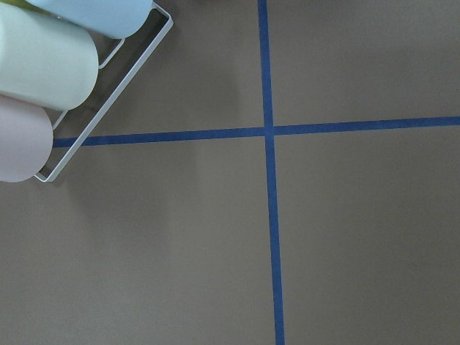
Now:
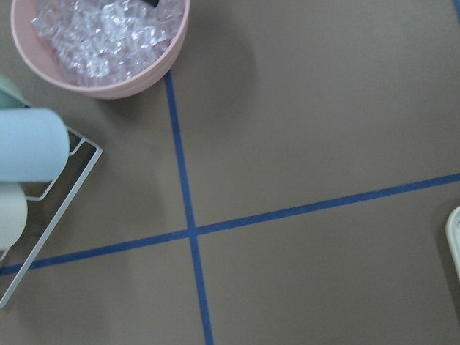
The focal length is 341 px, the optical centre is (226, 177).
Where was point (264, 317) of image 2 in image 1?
[334, 233]
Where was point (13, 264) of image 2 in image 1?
[65, 137]
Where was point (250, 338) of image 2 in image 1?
[316, 252]
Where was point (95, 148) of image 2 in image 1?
[166, 17]
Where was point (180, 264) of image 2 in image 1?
[250, 163]
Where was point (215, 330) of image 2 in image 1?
[279, 238]
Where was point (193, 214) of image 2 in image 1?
[272, 111]
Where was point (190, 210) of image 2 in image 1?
[270, 106]
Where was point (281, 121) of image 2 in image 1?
[392, 17]
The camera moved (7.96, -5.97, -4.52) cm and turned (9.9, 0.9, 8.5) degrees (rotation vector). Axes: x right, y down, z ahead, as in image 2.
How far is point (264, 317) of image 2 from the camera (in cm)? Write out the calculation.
In image 1: (334, 233)
Lens distortion: small
Corrected for the turn = (334, 233) rotated by (-9.9, -0.9, -8.5) degrees = (344, 278)
Parallax in x = 344 - 264 = 80 px
Pixels from centre = 344 - 226 = 118 px
Depth = (focal length * move right - pixels from centre * move ahead) / parallax = (341 * 7.96 - 118 * (-4.52)) / 80 = (2714.36 - (-533.36)) / 80 = 3247.72 / 80 = 40.6 cm
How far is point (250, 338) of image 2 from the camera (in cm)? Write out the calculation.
In image 1: (316, 252)
Lens distortion: small
Corrected for the turn = (316, 252) rotated by (-9.9, -0.9, -8.5) degrees = (330, 301)
Parallax in x = 330 - 250 = 80 px
Pixels from centre = 330 - 226 = 104 px
Depth = (focal length * move right - pixels from centre * move ahead) / parallax = (341 * 7.96 - 104 * (-4.52)) / 80 = (2714.36 - (-470.08)) / 80 = 3184.44 / 80 = 39.8 cm
